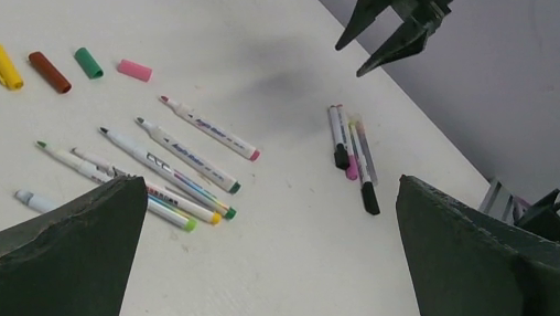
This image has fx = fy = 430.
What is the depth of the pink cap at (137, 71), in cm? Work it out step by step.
Actual span ≈ 3.1 cm
Edges: (119, 64), (150, 76)
Apparent span = sqrt((150 - 119)^2 + (76 - 64)^2) = 33 px
Distance from the camera = focal length * actual span / apparent span = 430 * 3.1 / 33 = 40.4 cm
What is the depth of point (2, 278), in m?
0.073
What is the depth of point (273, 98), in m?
0.532
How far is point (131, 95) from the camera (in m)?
0.407
